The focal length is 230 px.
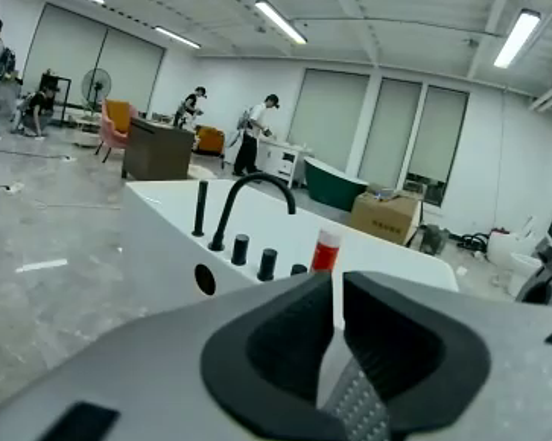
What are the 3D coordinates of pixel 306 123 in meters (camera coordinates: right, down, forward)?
(0.595, -2.056, 4.600)

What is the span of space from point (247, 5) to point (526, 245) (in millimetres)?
5569

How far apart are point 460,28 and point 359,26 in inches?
55.03

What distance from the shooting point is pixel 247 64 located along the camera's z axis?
4866 millimetres

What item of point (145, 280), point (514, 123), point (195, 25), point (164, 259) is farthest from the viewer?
point (195, 25)

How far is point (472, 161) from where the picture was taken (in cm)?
286.8

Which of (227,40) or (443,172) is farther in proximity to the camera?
(227,40)

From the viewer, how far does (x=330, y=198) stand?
3.872 metres

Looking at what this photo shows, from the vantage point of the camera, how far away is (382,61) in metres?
3.163

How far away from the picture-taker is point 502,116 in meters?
2.346

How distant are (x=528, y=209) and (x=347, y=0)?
4.398m

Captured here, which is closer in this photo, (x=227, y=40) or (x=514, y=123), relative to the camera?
(x=514, y=123)

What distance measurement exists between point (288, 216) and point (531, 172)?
4257mm

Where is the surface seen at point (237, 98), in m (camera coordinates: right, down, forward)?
(-1.047, -2.904, 5.170)

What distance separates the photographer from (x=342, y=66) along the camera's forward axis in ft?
12.603

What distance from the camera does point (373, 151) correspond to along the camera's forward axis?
390.9 centimetres

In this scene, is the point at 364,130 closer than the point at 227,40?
Yes

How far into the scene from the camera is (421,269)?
34.39 inches

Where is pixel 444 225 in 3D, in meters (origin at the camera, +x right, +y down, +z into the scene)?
(2.921, 0.234, 3.395)

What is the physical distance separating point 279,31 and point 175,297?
4.543 metres

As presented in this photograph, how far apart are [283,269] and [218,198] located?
66.2 cm

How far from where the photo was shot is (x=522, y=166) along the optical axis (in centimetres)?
235.2

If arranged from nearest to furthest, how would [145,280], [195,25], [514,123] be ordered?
1. [145,280]
2. [514,123]
3. [195,25]
